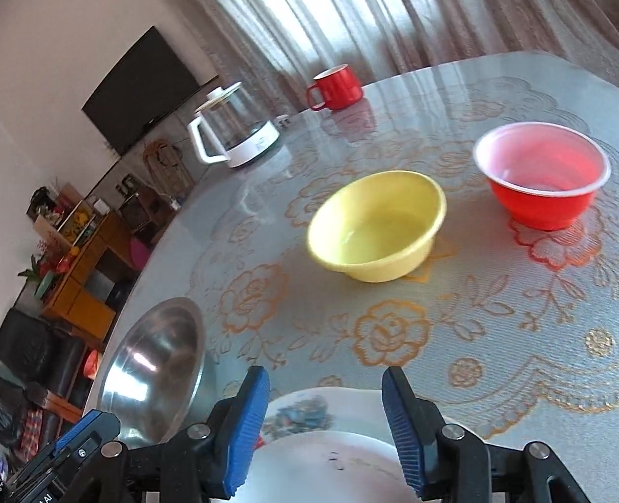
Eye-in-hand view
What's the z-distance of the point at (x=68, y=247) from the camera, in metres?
2.245 m
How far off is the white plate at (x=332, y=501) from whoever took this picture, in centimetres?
12.5 cm
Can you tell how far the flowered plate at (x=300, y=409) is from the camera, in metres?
0.149 m
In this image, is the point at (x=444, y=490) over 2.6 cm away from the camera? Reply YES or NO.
YES
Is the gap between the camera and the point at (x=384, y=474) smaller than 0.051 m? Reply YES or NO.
NO
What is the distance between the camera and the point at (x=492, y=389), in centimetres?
13.7 cm
